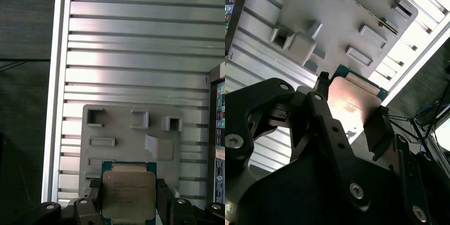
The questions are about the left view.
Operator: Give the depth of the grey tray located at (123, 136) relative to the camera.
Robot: 16.1 inches
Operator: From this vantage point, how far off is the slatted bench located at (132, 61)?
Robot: 16.7 inches
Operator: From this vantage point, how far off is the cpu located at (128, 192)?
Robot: 5.8 inches
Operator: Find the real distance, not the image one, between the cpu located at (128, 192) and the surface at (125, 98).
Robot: 11.4 inches
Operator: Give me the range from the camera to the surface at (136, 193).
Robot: 5.8 inches
